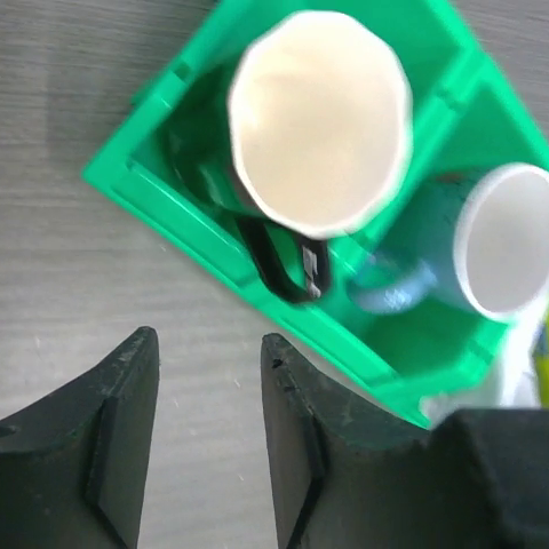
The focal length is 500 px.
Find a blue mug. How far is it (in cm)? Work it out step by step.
Pixel: (474, 251)
Opposite edges: (458, 308), (466, 173)
Apparent size = sqrt((466 - 458)^2 + (308 - 173)^2) = 135 px
Actual size: about 7.3 cm
Depth = focal length * actual size / apparent size = 500 * 7.3 / 135 = 27.0 cm
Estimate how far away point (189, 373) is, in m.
0.316
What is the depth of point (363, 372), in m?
0.320
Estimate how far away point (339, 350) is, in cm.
31.0
